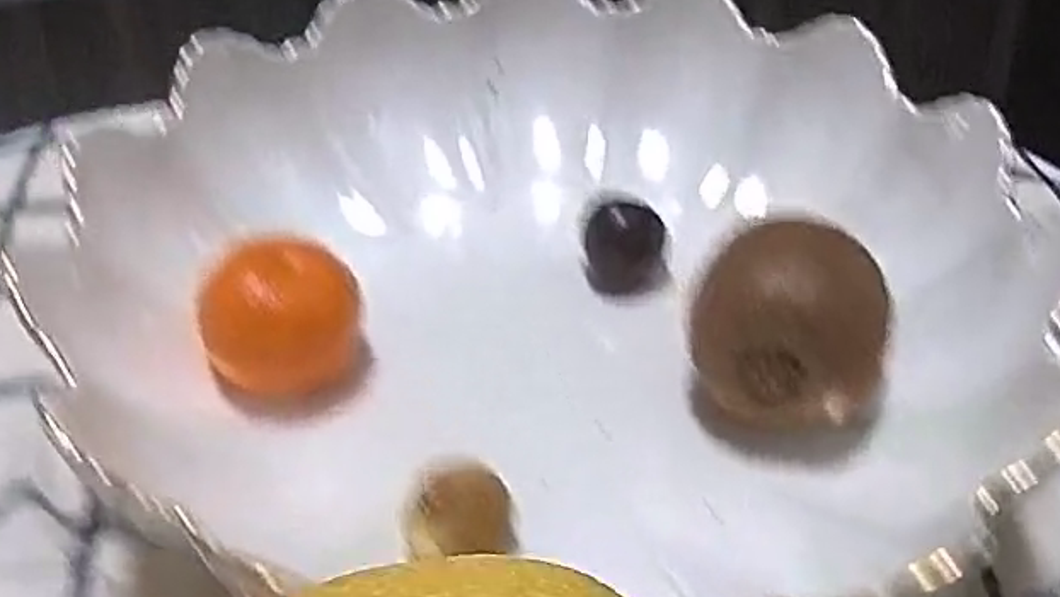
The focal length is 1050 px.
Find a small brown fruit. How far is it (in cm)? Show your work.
Location: (462, 512)
Edges: (407, 511), (514, 507)
Span in pixels = √((514 − 407)² + (511 − 507)²) = 107 px
Actual span ≈ 2.5 cm
Distance = focal length × actual span / span in pixels = 1050 × 2.5 / 107 = 24.5 cm
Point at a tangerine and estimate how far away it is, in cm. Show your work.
Location: (278, 319)
Edges: (280, 236), (280, 399)
Span in pixels = 399 − 236 = 163 px
Actual span ≈ 4.6 cm
Distance = focal length × actual span / span in pixels = 1050 × 4.6 / 163 = 29.6 cm
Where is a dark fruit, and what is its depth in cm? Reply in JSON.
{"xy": [624, 243], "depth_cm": 31.9}
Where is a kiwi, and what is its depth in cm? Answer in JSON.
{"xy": [795, 319], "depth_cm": 25.5}
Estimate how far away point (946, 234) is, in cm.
29.4
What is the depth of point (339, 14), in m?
0.36
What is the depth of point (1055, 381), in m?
0.22
